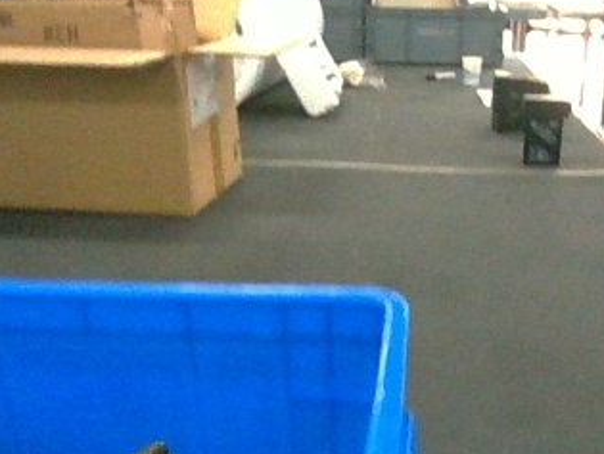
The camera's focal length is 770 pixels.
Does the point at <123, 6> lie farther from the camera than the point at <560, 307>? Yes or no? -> Yes
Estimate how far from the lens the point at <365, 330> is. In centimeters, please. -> Approximately 48.5 centimetres
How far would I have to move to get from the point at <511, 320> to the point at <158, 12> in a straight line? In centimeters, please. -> Approximately 72.7 centimetres
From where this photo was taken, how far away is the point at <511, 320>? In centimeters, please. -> Approximately 83.6 centimetres
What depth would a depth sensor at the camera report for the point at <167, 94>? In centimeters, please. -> Approximately 115.9 centimetres
